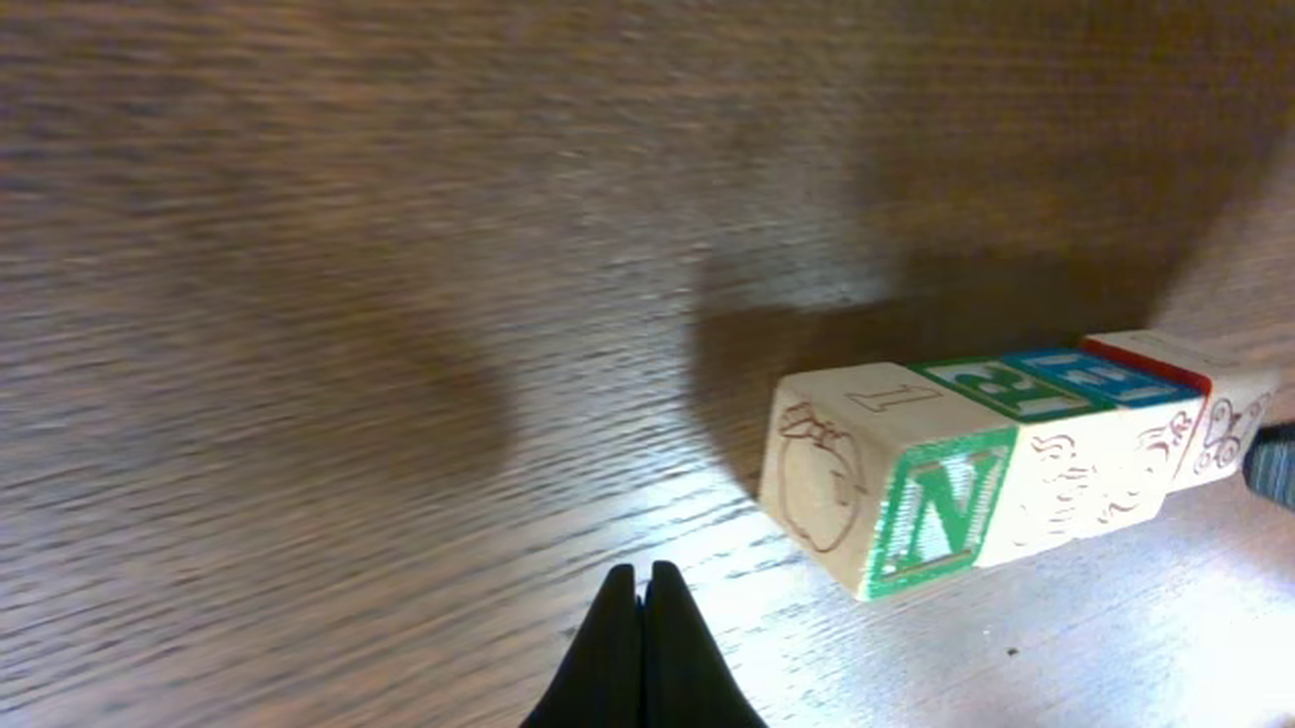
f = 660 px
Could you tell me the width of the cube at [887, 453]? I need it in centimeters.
The cube at [887, 453]: about 4.1 cm.
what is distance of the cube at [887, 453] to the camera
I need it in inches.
Estimated at 4.0 in.
